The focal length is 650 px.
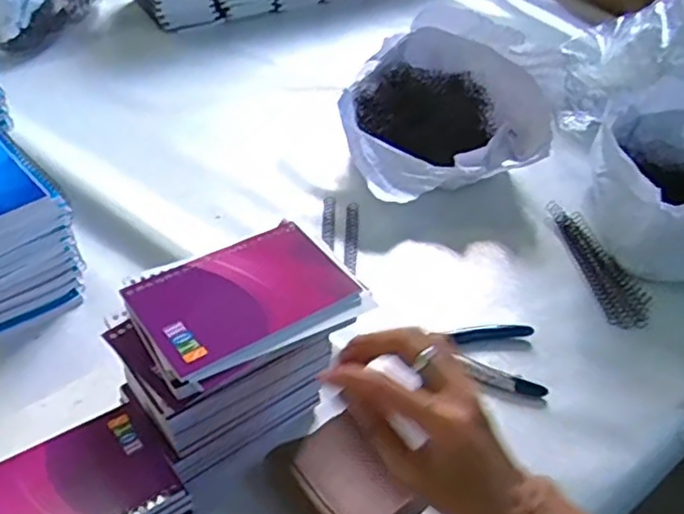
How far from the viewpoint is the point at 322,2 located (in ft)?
3.70

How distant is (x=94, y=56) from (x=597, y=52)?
71.5cm

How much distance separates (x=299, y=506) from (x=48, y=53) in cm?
75.7

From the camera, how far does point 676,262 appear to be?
655 mm

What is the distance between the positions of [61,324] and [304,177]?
1.081 feet

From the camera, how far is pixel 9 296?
535mm

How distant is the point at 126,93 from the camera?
886mm

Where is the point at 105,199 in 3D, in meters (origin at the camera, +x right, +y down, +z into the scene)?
(-0.244, -0.059, 0.669)

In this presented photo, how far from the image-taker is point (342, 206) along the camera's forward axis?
708mm

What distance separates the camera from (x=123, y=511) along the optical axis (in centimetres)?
40.0

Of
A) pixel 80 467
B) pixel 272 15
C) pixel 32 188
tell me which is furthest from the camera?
pixel 272 15

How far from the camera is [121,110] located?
2.826 feet

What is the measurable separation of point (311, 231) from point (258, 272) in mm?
262

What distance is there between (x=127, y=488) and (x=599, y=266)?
495 mm

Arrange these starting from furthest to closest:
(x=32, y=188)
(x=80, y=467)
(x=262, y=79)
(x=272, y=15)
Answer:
(x=272, y=15), (x=262, y=79), (x=32, y=188), (x=80, y=467)

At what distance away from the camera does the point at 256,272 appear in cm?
42.5

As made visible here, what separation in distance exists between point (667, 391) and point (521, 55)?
39.6 centimetres

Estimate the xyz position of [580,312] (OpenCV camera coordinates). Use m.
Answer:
(0.226, 0.053, 0.627)

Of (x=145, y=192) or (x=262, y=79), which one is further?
(x=262, y=79)

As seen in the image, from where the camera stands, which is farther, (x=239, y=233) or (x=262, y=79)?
(x=262, y=79)

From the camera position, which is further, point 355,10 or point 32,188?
point 355,10

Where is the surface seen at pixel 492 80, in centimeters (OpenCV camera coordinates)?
(17.9, -20.9, 78.1)

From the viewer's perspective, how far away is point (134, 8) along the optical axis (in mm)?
1063
